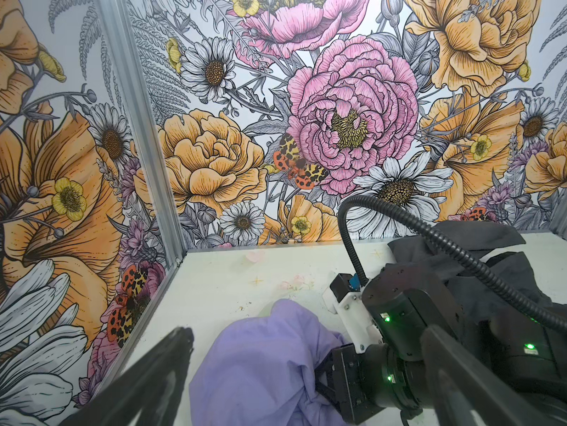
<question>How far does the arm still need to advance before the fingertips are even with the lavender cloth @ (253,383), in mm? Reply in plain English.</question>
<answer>Depth-wise, along the approach, the lavender cloth @ (253,383) lies in front of the fingers by 118 mm.</answer>
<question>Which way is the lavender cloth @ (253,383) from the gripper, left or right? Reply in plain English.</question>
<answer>To line up with the lavender cloth @ (253,383), the gripper must shift left.</answer>
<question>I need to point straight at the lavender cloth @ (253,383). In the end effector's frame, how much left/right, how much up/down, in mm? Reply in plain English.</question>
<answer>The sideways and vertical offset from the gripper's axis to the lavender cloth @ (253,383) is 67 mm left and 240 mm down.</answer>
